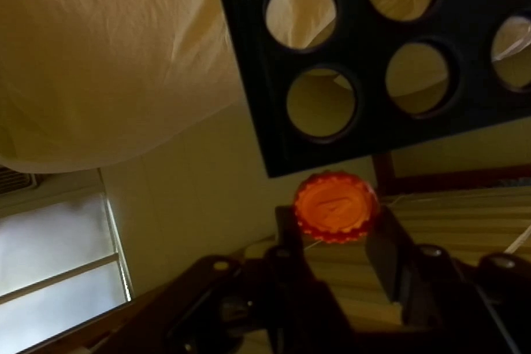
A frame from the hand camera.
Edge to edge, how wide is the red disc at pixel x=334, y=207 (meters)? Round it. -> 0.03 meters wide.
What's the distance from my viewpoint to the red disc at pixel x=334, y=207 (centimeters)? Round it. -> 16 centimeters, roughly.
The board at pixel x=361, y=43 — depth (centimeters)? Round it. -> It's 14 centimeters away.
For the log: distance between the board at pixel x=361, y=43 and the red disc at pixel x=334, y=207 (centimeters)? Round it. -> My estimate is 6 centimeters.
